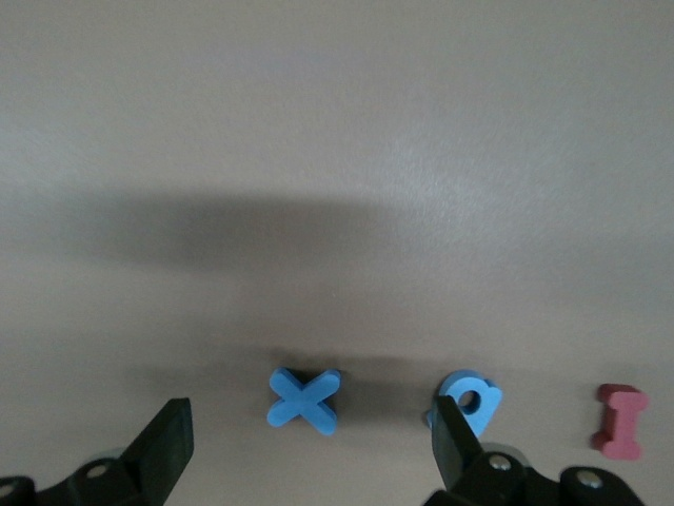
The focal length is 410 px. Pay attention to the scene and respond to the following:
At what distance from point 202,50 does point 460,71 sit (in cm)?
11.5

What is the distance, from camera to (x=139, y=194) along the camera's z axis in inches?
7.33

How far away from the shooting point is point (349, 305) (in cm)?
19.0

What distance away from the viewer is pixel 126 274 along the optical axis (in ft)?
0.623

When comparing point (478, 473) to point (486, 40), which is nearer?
point (478, 473)

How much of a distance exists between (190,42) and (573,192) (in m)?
0.185

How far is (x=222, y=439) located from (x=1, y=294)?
125mm

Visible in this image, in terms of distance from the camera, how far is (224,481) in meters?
0.199

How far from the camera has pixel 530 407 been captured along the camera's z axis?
19.4 cm

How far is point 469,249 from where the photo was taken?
0.187m

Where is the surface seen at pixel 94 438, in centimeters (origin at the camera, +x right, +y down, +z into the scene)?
(-12.0, 9.0, 19.7)

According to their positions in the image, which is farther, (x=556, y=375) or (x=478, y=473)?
(x=556, y=375)

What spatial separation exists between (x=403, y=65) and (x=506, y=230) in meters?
0.087

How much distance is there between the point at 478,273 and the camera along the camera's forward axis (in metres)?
0.188

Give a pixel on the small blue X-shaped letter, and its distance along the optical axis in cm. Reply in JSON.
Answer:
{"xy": [304, 401], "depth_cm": 18.9}

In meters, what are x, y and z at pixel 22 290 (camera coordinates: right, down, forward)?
(-0.150, 0.017, 0.191)

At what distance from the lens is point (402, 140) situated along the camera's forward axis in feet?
0.599

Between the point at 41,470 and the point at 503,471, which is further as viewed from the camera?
the point at 41,470
